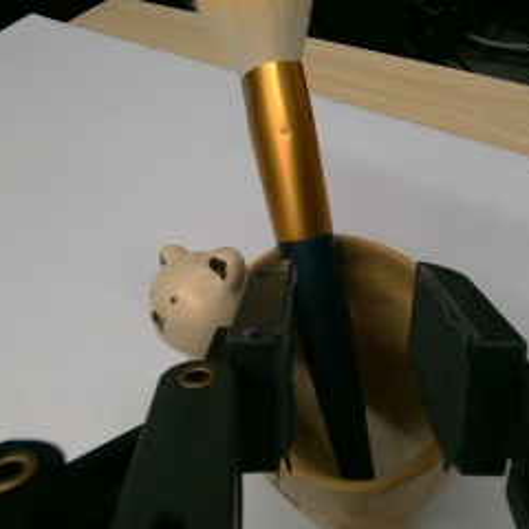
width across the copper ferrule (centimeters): 1.4
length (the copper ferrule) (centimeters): 3.8
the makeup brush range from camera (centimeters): 9.9
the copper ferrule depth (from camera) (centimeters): 10.5
